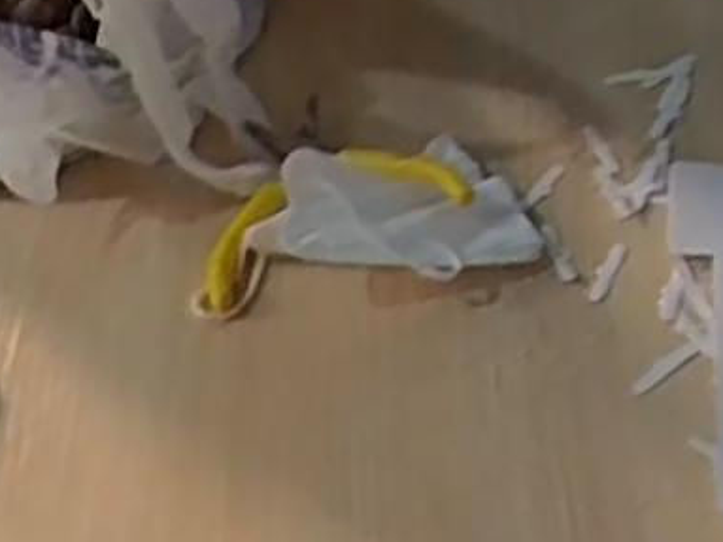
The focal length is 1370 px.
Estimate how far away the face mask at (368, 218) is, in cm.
53.2
